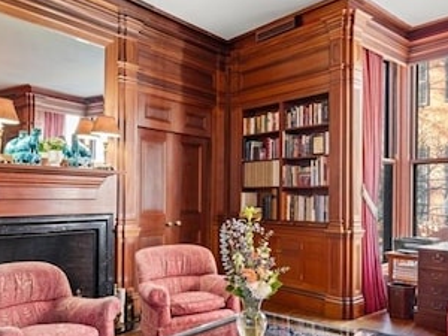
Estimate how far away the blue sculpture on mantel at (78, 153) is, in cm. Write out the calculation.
Endpoints: (76, 135), (76, 167)
Physical size ≈ 28.2 cm
Size in the image = 167 − 135 = 32 px
Focal length ≈ 440 px
Distance = focal length × physical size ÷ size in the image = 440 × 28.2 ÷ 32 = 387.8 cm
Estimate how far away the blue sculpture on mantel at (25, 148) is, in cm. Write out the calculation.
Endpoints: (4, 148), (40, 148)
Physical size ≈ 29.7 cm
Size in the image = 40 − 4 = 36 px
Distance = focal length × physical size ÷ size in the image = 440 × 29.7 ÷ 36 = 363.0 cm
